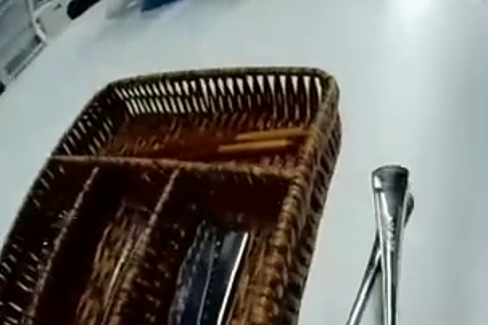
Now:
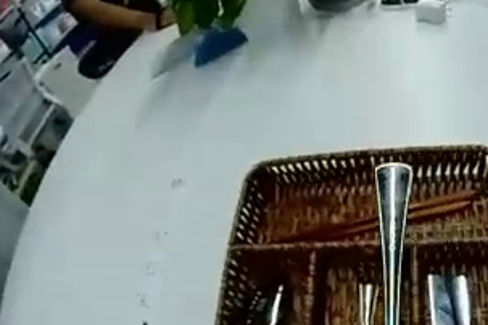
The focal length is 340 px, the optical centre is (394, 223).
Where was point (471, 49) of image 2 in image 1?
[397, 10]
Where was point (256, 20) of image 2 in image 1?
out of view
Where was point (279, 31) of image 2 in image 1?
out of view
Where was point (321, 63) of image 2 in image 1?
[238, 12]
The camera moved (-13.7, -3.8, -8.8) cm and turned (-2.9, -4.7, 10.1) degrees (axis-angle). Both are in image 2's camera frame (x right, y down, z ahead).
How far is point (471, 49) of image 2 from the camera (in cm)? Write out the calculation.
In image 1: (397, 10)
Lens distortion: too large to triangulate
Depth by eye ≈ 47.5 cm
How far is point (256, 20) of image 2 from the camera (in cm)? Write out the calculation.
In image 1: out of view, so can't triangulate
Depth by eye ≈ 52.6 cm
